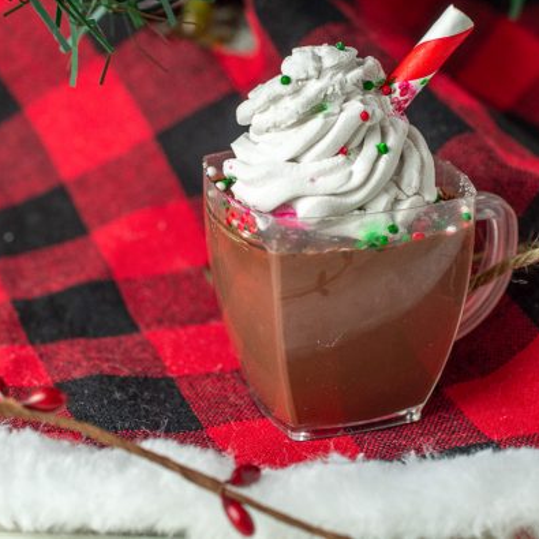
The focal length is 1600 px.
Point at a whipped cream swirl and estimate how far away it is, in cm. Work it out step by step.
Location: (329, 141)
Edge pixels: (239, 119), (433, 168)
Size in the image = √((433 - 239)² + (168 - 119)²) = 200 px
True size ≈ 3.5 cm
Depth = focal length · true size / size in the image = 1600 · 3.5 / 200 = 28.0 cm
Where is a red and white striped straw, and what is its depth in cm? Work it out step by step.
Location: (427, 57)
Edge pixels: (392, 101), (463, 14)
Size in the image = √((463 - 392)² + (101 - 14)²) = 112 px
True size ≈ 2.1 cm
Depth = focal length · true size / size in the image = 1600 · 2.1 / 112 = 30.0 cm
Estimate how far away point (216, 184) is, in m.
0.290
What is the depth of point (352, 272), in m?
0.277
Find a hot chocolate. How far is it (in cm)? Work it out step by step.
Location: (343, 242)
Edge pixels: (339, 45), (347, 426)
Size in the image = √((347 - 339)² + (426 - 45)²) = 381 px
True size ≈ 6.7 cm
Depth = focal length · true size / size in the image = 1600 · 6.7 / 381 = 28.1 cm
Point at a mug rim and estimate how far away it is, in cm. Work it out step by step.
Location: (435, 205)
Edge pixels: (204, 186), (474, 197)
Size in the image = √((474 - 204)² + (197 - 186)²) = 270 px
True size ≈ 5.0 cm
Depth = focal length · true size / size in the image = 1600 · 5.0 / 270 = 29.6 cm
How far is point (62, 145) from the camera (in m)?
0.391
